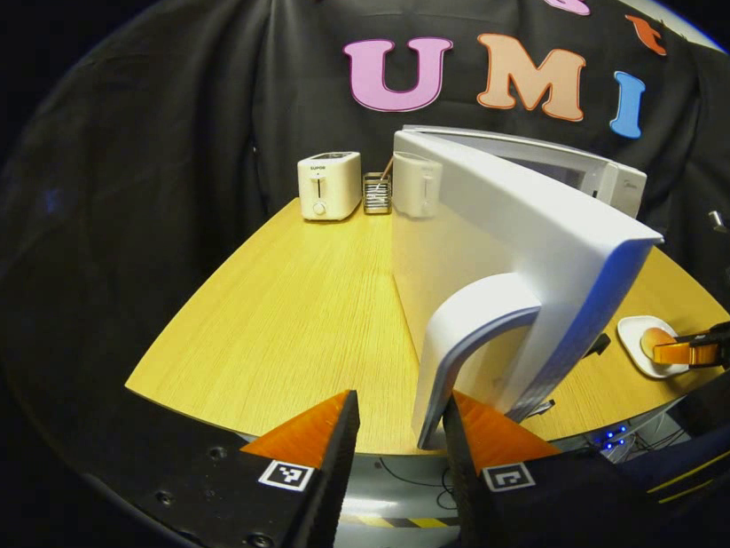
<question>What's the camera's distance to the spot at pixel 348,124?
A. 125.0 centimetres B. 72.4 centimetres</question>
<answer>B. 72.4 centimetres</answer>
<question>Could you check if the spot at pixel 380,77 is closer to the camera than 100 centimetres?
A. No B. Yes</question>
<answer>B. Yes</answer>
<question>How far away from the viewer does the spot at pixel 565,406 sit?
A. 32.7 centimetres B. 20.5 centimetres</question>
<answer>B. 20.5 centimetres</answer>
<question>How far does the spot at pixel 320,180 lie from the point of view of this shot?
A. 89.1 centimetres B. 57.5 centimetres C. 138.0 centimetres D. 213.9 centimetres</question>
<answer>B. 57.5 centimetres</answer>
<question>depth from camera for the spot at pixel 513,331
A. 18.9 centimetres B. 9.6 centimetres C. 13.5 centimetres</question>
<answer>B. 9.6 centimetres</answer>
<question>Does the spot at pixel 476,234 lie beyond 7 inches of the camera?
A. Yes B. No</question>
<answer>B. No</answer>
